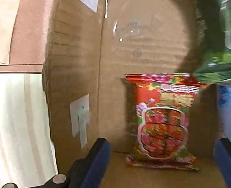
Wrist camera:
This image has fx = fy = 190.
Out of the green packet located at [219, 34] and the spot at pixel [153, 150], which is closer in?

green packet located at [219, 34]

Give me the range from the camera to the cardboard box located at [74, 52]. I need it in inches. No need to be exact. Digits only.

6

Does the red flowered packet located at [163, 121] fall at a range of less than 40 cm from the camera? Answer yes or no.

Yes.

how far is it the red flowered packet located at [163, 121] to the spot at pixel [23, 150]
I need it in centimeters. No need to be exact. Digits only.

22

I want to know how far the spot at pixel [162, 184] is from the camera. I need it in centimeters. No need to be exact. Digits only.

18

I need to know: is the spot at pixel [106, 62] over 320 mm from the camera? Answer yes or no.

No.

